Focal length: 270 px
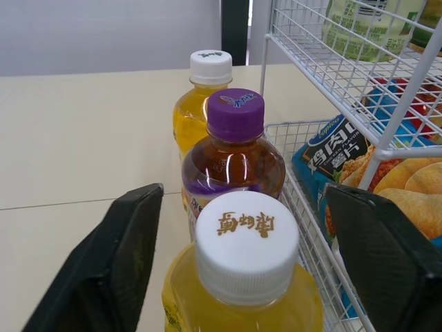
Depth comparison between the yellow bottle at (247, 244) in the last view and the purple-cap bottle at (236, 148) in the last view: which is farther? The purple-cap bottle, it's more distant.
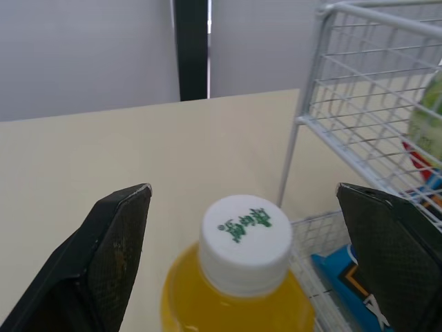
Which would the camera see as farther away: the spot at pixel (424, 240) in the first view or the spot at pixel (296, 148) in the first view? That's the spot at pixel (296, 148) in the first view.
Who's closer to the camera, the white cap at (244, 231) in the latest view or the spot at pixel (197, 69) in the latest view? It's the white cap at (244, 231) in the latest view.
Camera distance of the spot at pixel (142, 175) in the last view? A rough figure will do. 0.34 m or so.
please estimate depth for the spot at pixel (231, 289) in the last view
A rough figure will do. I'd say 0.08 m.
